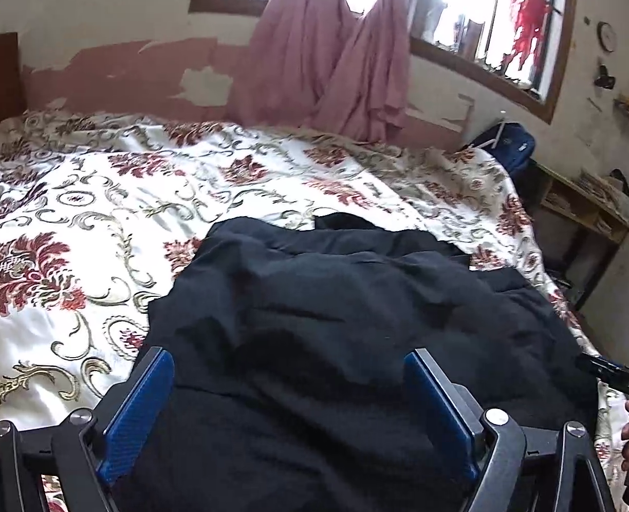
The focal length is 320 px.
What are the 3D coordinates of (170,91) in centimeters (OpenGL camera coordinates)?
(-57.3, 68.0, -106.8)

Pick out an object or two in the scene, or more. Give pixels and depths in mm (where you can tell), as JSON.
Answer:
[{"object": "small round clock", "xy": [606, 36]}, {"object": "white quilt", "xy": [53, 226], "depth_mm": 349}, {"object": "low wooden shelf", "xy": [587, 211]}, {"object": "large black garment", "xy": [346, 319], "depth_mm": 226}, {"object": "brown-framed window", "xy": [546, 77]}, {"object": "blue bag", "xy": [507, 146], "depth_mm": 1101}]

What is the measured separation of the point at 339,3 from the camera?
922 millimetres

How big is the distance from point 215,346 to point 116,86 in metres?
1.351

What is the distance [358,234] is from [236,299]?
0.525ft

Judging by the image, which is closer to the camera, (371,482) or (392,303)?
(371,482)

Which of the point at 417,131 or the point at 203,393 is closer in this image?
the point at 203,393

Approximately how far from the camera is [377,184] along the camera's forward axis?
796mm

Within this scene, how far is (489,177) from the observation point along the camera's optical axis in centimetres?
102.1

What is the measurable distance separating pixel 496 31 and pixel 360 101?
86.4 cm

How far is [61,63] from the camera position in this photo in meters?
0.862

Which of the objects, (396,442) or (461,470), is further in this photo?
(396,442)

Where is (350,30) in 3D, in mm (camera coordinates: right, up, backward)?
(158, 870, -991)

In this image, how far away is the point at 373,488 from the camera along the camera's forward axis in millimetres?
152

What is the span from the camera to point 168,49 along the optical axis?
0.965 m

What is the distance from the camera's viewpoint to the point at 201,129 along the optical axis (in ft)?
2.912

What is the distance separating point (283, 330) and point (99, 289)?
0.279 metres

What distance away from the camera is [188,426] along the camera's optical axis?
0.533 ft
